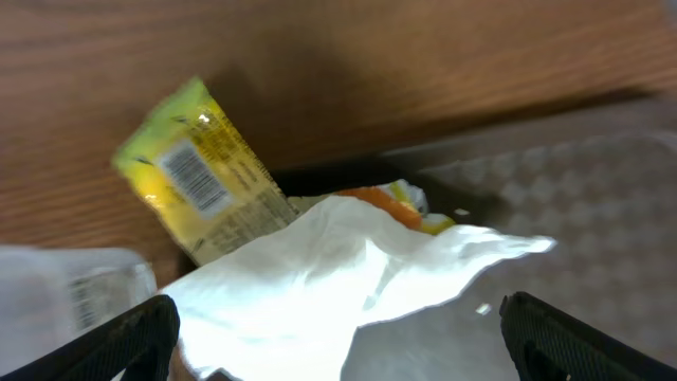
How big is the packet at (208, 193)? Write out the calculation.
True size ≈ 6.2 cm
Opposite edges: (150, 114), (245, 242)
Size in the image = √((245 - 150)² + (242 - 114)²) = 159 px
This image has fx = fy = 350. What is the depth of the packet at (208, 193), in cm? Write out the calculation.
Distance from the camera = focal length × true size / size in the image = 350 × 6.2 / 159 = 13.6 cm
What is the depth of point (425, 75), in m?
0.189
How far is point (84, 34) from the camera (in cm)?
18.5
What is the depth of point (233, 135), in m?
0.134
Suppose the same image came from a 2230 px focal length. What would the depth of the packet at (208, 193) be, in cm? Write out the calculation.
Distance from the camera = focal length × true size / size in the image = 2230 × 6.2 / 159 = 87.0 cm
